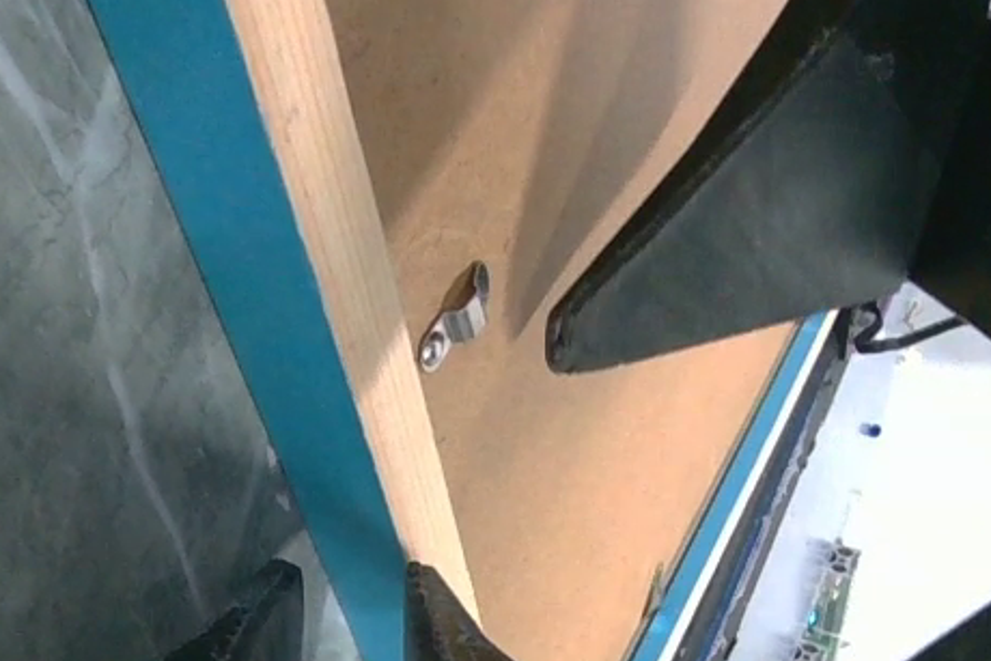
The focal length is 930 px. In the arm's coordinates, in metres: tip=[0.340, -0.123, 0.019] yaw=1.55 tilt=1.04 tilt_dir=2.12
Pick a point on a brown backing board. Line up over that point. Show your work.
Brown backing board: at (546, 61)
Where the gripper would land: (291, 558)
Error right in the picture ≈ 0.059 m
Error up in the picture ≈ 0.077 m
Picture right, in the arm's axes = (cos(yaw), sin(yaw)) = (cos(1.55), sin(1.55)) = (0.021, 1.000)
Picture up, in the arm's axes = (-sin(yaw), cos(yaw)) = (-1.000, 0.021)
Move = error right × picture right + error up × picture up = 0.059 × (0.021, 1.000) + 0.077 × (-1.000, 0.021) = (-0.076, 0.061) m
Goal = tip + move = (0.340, -0.123) + (-0.076, 0.061) = (0.264, -0.062) m
Distance to move = √((-0.076)² + 0.061²) = 0.097 m
Lined up before the move (within 0.02 m)? 0.097 ≥ 0.02, so no
